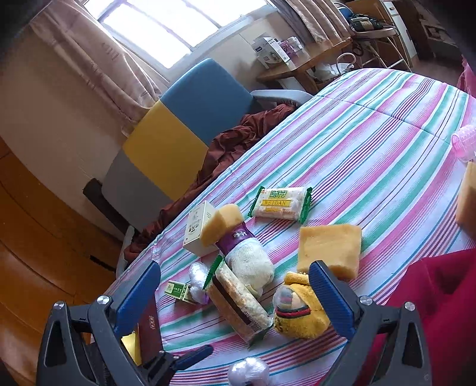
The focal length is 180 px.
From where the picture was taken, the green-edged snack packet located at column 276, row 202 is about 27.6 cm away.
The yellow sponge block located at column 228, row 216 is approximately 3.5 cm in width.
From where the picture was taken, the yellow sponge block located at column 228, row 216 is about 28.6 cm away.
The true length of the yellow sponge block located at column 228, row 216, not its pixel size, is 8.3 cm.
